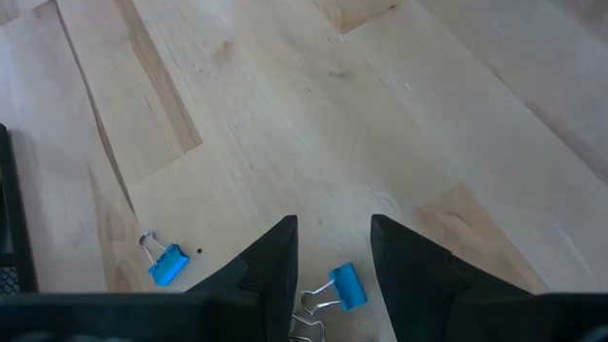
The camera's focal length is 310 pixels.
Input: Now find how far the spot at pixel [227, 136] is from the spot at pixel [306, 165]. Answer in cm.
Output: 4.3 centimetres.
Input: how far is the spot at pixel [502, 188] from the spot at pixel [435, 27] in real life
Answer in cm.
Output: 8.6 centimetres.
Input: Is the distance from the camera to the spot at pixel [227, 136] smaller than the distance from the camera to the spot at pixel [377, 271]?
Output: No.
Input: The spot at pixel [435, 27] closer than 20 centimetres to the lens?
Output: Yes.
